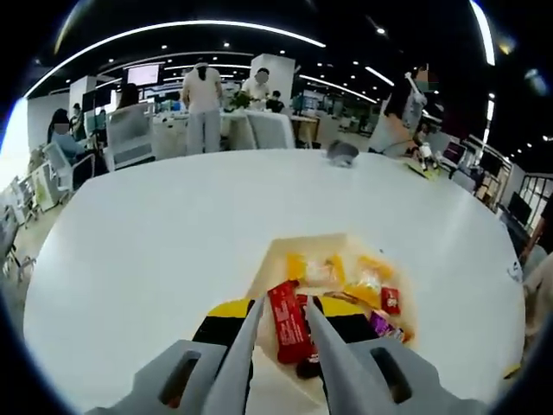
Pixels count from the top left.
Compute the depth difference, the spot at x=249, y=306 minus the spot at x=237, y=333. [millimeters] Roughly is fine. ~26 millimetres.
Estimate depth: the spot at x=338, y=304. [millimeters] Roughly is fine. ~88 millimetres.
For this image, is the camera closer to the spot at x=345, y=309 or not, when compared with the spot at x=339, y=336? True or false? False.
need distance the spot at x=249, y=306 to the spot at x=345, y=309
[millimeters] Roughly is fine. ~51 millimetres.
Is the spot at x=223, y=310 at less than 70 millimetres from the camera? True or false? False.
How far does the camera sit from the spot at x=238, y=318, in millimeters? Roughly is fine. ~77 millimetres.
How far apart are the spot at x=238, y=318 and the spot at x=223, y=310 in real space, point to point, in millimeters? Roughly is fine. ~12 millimetres.
